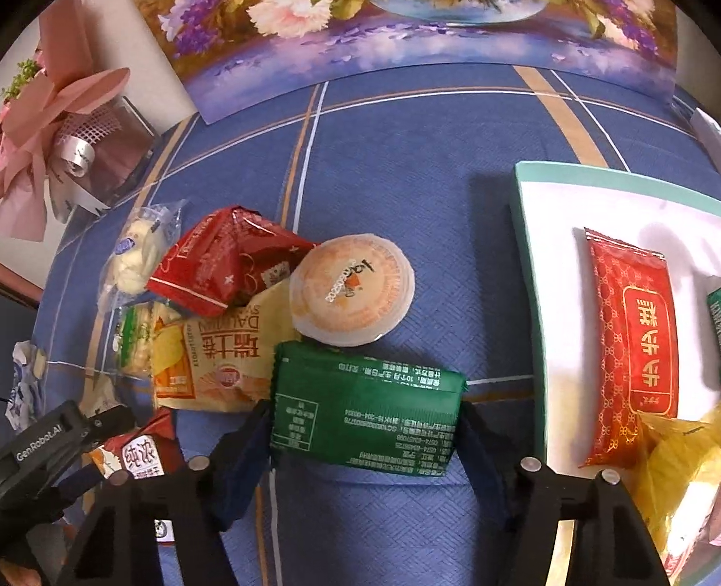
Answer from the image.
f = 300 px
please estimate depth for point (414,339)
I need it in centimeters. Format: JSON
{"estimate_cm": 13.4}

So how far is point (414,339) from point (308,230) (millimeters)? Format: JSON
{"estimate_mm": 92}

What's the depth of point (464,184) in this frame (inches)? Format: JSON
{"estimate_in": 6.3}

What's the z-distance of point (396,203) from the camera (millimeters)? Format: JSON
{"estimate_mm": 167}

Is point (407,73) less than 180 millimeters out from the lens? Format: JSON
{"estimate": false}

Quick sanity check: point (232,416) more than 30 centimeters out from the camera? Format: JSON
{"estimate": false}

